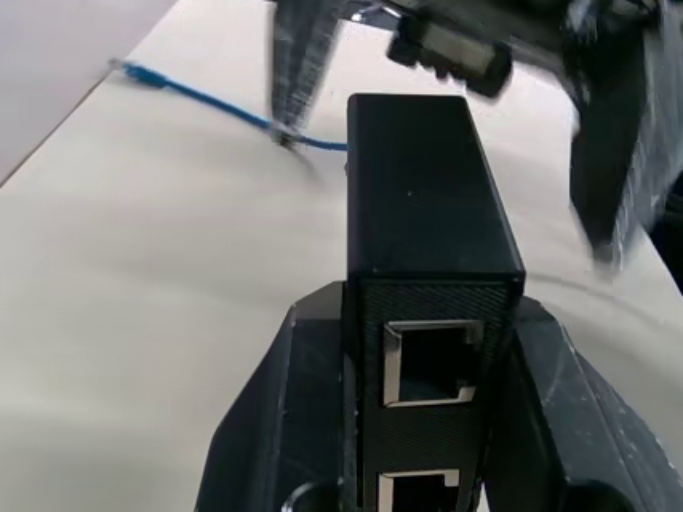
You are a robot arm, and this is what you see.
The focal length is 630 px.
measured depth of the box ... 82 millimetres
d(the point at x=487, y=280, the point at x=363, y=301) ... 14 millimetres
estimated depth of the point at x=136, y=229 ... 320 millimetres
